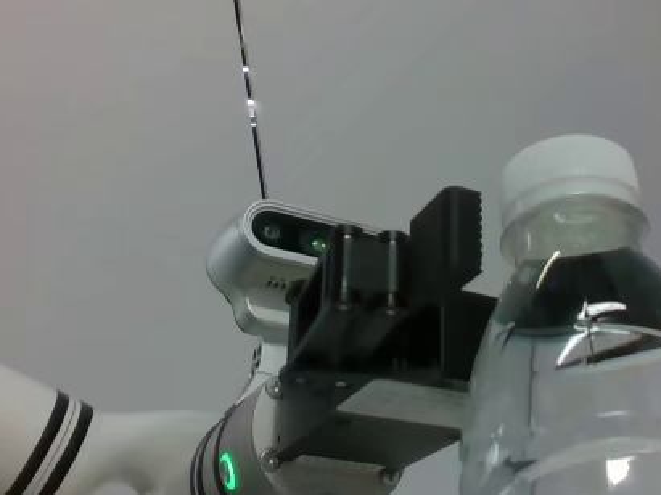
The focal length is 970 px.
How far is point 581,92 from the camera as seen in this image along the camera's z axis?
2.651 feet

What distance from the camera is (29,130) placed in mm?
754

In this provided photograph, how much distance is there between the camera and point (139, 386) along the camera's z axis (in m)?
0.758

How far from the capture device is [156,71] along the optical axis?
2.510 feet

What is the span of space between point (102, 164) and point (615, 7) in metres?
0.437

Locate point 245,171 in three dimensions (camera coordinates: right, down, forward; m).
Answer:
(-0.066, -0.060, 0.771)

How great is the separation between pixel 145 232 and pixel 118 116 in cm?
9.0

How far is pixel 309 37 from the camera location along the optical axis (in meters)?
0.780

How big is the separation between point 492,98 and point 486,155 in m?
0.046

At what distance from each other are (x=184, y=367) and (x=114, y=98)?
0.694ft

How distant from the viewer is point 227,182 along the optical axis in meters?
0.769

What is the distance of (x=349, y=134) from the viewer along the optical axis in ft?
2.564

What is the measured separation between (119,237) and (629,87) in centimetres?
43.5

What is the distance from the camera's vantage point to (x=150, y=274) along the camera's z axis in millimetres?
761

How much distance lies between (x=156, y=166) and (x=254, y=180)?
0.075 metres

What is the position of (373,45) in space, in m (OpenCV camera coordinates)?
(0.035, -0.161, 0.786)

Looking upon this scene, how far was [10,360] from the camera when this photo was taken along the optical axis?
748 millimetres

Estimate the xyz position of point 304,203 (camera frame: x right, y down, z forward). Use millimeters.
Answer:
(-20, -35, 774)
